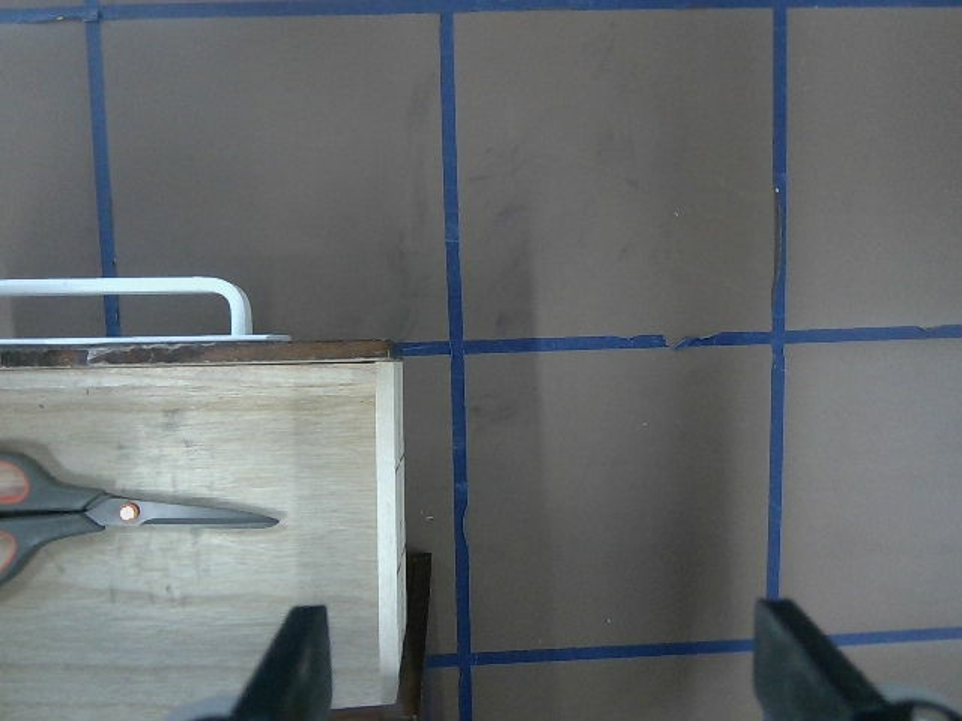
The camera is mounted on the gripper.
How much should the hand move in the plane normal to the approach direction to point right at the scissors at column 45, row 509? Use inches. Left by 10.0 in, then down by 1.7 in
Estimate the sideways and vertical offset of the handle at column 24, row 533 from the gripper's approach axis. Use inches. Left by 10.4 in, then down by 2.2 in
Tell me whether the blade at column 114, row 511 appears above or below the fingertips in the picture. Above
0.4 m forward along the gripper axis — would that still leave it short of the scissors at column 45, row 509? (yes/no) No
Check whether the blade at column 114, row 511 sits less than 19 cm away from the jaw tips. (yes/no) No
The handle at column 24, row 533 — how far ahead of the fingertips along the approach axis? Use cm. 21.4 cm
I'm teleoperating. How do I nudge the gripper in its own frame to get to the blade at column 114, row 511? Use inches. Left by 8.5 in, then down by 1.8 in, then forward by 8.7 in
